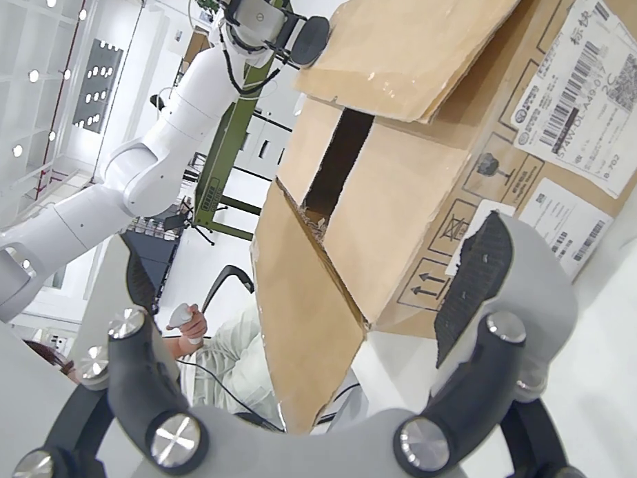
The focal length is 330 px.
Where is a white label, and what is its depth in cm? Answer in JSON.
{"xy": [595, 103], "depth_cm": 17.5}
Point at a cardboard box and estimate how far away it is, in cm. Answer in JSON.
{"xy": [516, 76], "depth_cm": 15.5}
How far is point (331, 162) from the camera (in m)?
0.339
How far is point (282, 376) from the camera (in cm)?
27.9
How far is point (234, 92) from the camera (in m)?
0.541
